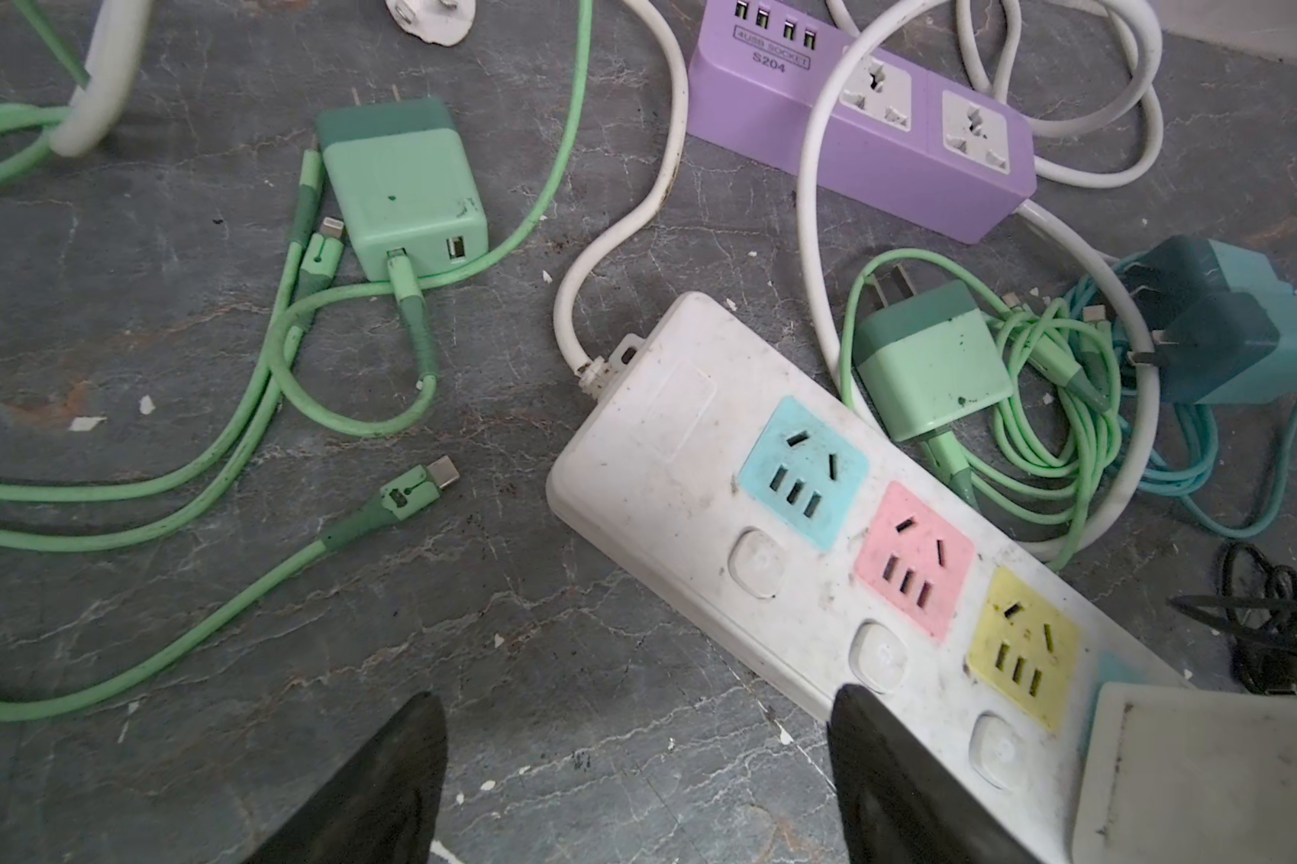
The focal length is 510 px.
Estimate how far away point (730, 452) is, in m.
0.151
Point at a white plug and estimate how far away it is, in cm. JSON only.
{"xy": [445, 33], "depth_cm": 20.2}
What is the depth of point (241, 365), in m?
0.155
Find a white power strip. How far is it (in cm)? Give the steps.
Position in the image: (730, 485)
Edges: (608, 386), (1083, 762)
Span in pixels = sqrt((1083 - 608)^2 + (762 - 386)^2) = 606 px
Real span: about 17.2 cm
Distance = focal length * real span / span in pixels = 510 * 17.2 / 606 = 14.5 cm
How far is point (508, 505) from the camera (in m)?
0.161
